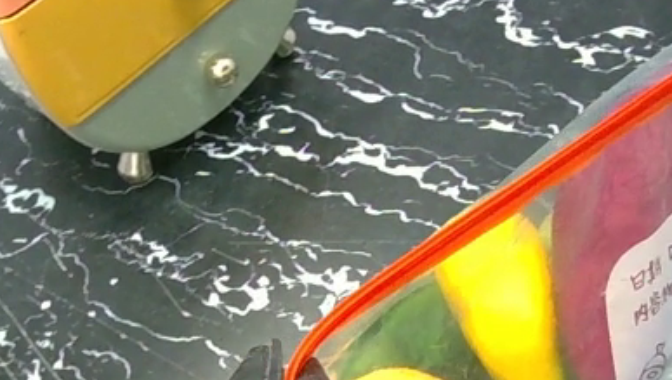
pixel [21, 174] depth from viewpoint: 57 cm
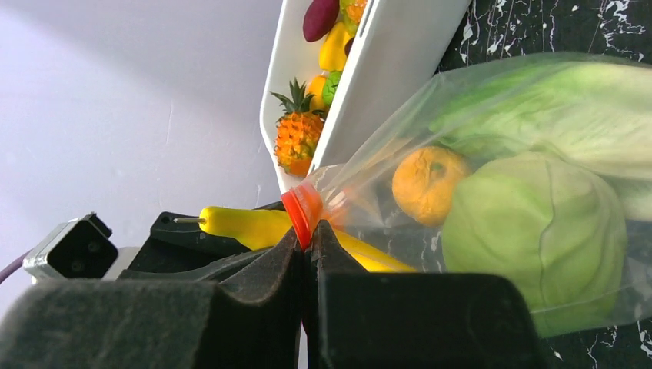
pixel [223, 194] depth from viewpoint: 71 cm
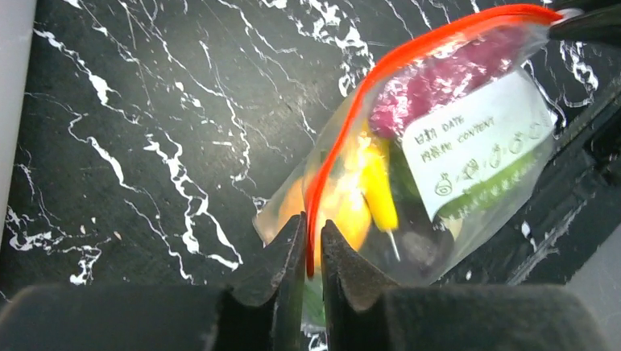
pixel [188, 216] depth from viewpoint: 32 cm
